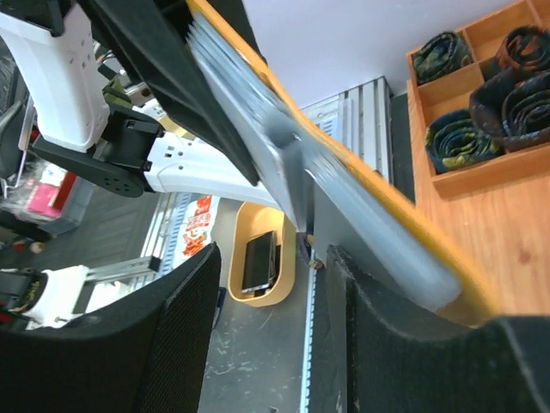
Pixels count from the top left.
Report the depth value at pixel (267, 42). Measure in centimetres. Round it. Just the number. 64
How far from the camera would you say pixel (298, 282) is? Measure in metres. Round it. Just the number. 0.56
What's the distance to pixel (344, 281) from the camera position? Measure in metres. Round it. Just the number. 0.10
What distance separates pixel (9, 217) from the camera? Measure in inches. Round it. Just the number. 137
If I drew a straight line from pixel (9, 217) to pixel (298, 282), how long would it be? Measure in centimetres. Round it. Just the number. 383
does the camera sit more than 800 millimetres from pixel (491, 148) no
